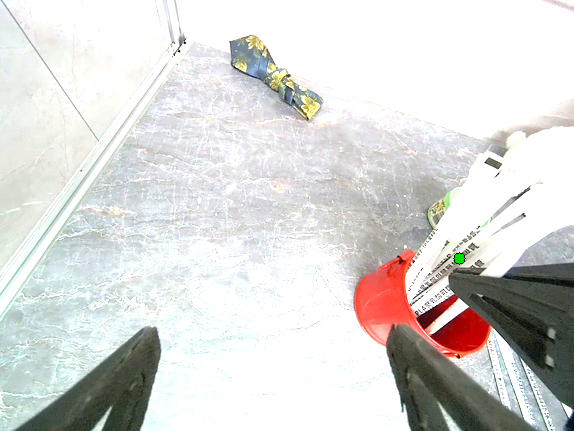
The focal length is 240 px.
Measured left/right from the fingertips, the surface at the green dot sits 0.16 metres to the right.
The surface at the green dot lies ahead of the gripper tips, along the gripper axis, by 0.11 metres.
